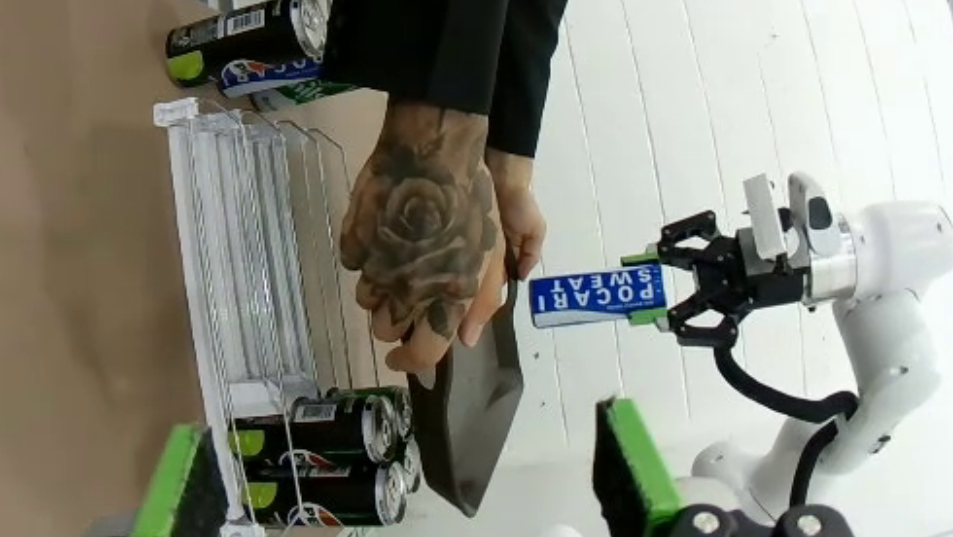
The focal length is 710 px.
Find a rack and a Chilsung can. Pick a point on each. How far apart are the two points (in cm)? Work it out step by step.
Rack: at (259, 181), depth ≈ 70.3 cm
Chilsung can: at (337, 432), depth ≈ 53.3 cm
Offset across the image ≈ 22.7 cm
Depth offset = 70.3 − 53.3 = 17.0 cm
Straight-line distance = √(offset across the image² + depth offset²) = √(22.7² + 17.0²) = 28.4 cm
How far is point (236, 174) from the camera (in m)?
0.661
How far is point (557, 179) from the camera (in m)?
2.105
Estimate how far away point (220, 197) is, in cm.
63.0
